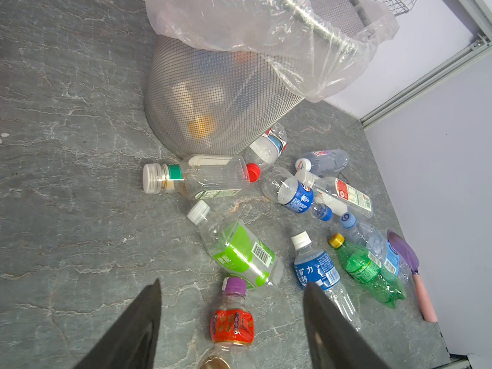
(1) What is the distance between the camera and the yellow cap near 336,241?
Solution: 49.2 cm or so.
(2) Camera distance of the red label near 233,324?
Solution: I'd say 28.2 cm.
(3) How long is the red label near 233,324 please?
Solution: around 5.5 cm
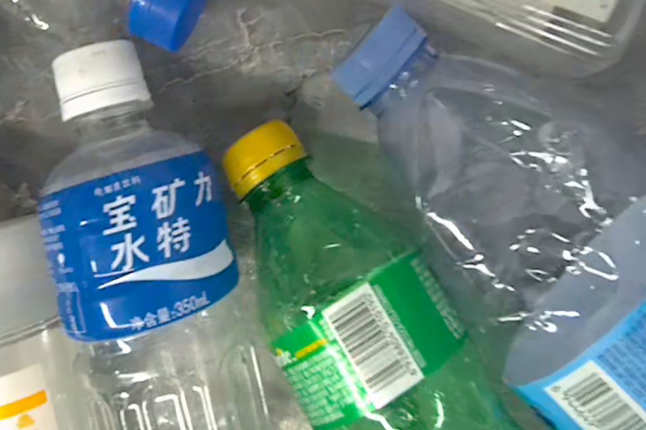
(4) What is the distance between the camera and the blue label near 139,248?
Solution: 20.7 cm or so.
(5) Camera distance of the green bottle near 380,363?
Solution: I'd say 20.1 cm.
